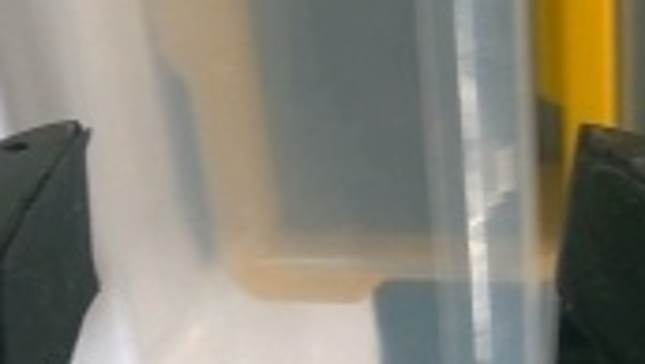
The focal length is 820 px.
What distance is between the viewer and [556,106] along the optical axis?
0.695 feet

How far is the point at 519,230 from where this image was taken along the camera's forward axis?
5.29 inches

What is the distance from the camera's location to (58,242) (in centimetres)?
8.7

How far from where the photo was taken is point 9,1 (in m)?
0.167

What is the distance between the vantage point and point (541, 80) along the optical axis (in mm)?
211

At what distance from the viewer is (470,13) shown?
12.9 centimetres

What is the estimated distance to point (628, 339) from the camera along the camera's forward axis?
0.094m

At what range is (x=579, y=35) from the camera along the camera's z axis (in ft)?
0.662

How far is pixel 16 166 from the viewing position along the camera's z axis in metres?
0.087
